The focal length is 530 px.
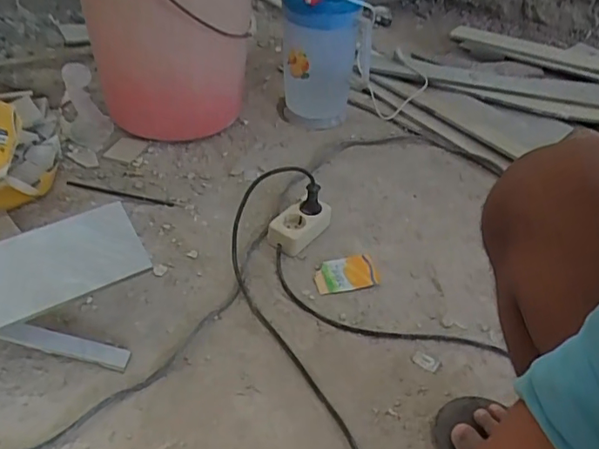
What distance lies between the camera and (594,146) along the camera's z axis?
36.5 centimetres

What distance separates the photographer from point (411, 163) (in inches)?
41.05

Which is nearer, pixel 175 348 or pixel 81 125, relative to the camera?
pixel 175 348

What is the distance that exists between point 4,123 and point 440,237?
702 mm

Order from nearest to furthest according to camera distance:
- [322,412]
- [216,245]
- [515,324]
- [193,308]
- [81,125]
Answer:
[515,324] < [322,412] < [193,308] < [216,245] < [81,125]

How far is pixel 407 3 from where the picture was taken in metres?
1.541

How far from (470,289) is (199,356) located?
410mm

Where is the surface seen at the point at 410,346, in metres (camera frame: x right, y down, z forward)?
(0.151, 0.167, 0.727)

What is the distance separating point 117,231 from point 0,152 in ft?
0.898

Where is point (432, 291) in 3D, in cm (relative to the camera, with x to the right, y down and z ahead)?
(20.0, 10.2, 80.2)

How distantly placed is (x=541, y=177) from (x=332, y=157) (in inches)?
26.29

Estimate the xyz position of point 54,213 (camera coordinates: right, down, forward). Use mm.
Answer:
(-392, -17, 853)

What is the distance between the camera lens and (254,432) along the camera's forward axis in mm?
625

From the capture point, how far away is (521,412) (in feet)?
0.984

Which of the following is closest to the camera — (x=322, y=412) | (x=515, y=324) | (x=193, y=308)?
(x=515, y=324)

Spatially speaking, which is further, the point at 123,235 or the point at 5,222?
the point at 5,222

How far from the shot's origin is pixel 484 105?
3.726ft

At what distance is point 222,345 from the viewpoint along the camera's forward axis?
703 millimetres

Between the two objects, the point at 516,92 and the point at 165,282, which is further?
the point at 516,92

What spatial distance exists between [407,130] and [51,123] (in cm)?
70.6

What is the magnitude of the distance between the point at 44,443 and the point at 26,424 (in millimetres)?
40

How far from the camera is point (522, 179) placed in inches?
14.85

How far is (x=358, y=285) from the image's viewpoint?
2.622 ft
